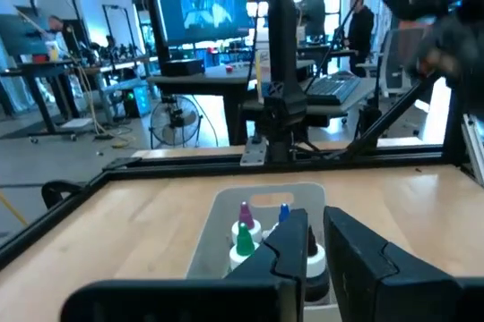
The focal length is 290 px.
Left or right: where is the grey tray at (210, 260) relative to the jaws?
left
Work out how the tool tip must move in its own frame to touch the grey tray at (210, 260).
left by 87 millimetres, down by 137 millimetres, forward by 145 millimetres
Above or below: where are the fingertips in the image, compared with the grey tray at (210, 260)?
above
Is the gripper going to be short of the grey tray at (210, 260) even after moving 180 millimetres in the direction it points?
no
